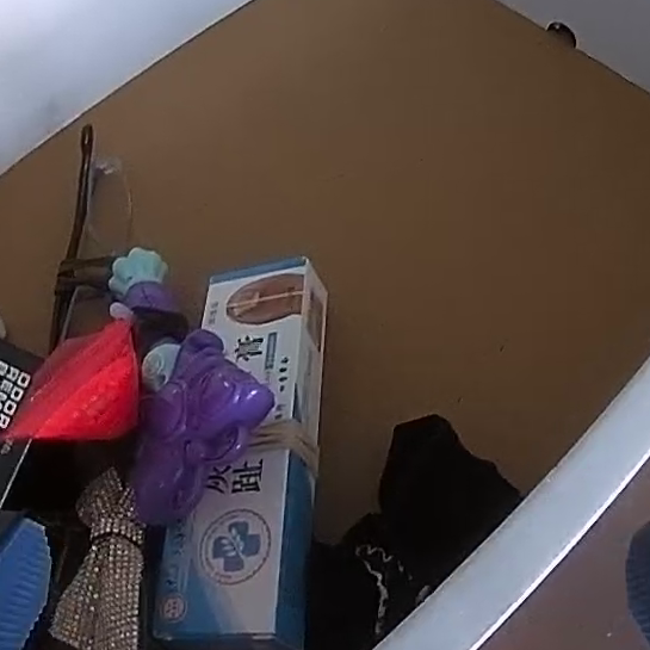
Input: what is distance of the sparkly bow at x=97, y=618 to the camera
No need to be exact.
Output: ~7 inches
Input: Is the purple toy at x=197, y=423's width under 2 inches?
Output: Yes
Input: What is the real-world size of the purple toy at x=197, y=423 at its longest? No need to be exact.
Output: ~2 inches
